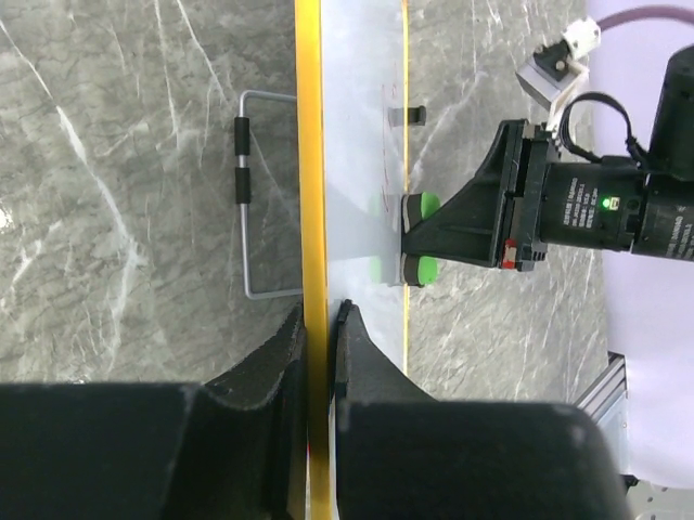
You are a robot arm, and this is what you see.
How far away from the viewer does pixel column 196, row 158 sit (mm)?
291mm
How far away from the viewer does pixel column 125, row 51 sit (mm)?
259mm
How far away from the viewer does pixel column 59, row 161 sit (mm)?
245mm
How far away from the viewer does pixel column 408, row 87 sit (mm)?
398mm
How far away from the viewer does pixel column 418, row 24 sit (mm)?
396mm
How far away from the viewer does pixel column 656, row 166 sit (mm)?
238mm
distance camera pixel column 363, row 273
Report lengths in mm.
176mm
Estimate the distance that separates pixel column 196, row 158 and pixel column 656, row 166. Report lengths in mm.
284mm
